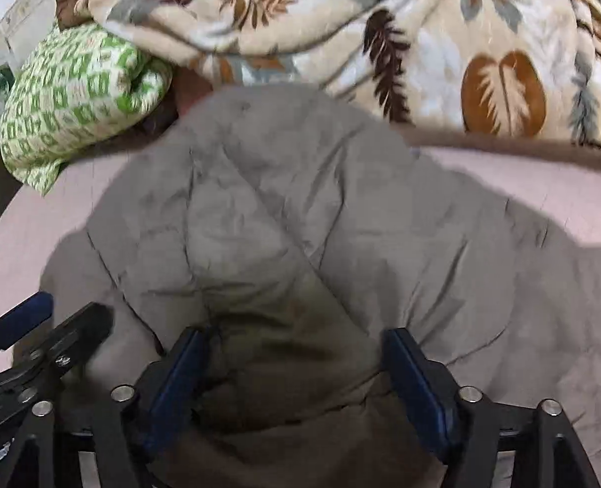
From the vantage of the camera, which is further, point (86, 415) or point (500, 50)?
point (500, 50)

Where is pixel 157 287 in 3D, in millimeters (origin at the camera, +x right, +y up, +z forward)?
(-67, -20, 131)

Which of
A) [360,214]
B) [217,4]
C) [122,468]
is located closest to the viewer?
[122,468]

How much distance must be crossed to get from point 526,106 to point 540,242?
0.197 metres

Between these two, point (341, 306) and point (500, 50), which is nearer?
point (341, 306)

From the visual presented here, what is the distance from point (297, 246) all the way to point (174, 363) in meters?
0.070

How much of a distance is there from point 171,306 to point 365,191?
10.4cm

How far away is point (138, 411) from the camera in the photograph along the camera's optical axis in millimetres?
64

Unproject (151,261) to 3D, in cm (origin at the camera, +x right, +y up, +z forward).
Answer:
(-7.3, -0.8, 13.8)

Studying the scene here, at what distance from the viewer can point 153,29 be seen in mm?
282

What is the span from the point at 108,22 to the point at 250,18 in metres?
0.202

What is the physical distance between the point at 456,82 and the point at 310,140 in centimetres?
24.7

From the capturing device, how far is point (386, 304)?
122 millimetres

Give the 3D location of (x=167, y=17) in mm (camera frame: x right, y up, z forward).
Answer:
(-160, 278, 271)

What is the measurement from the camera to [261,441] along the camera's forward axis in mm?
98

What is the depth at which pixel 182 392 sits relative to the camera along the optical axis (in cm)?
8.2

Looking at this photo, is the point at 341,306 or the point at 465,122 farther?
the point at 465,122

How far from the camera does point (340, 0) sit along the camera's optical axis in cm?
27.3

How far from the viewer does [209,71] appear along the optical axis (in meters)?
0.308

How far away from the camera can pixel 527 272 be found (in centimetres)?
15.0

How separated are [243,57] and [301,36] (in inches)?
2.82

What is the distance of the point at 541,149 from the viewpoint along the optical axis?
0.289m

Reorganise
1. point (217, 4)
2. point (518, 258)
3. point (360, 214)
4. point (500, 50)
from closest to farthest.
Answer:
point (360, 214) → point (518, 258) → point (500, 50) → point (217, 4)
